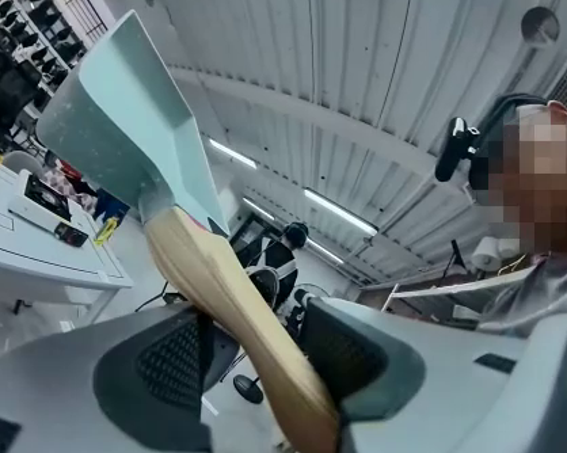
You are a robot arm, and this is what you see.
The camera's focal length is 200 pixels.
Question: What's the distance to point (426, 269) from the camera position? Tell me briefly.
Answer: In this image, the depth of point (426, 269) is roughly 3181 mm.

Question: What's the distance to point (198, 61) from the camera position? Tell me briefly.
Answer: In this image, the depth of point (198, 61) is roughly 2363 mm.

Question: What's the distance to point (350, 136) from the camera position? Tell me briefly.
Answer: In this image, the depth of point (350, 136) is roughly 1887 mm.

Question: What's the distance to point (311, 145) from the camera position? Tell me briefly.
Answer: In this image, the depth of point (311, 145) is roughly 2770 mm.

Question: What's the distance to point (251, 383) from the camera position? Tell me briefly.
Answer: In this image, the depth of point (251, 383) is roughly 2156 mm.

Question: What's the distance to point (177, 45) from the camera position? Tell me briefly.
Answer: In this image, the depth of point (177, 45) is roughly 2211 mm.

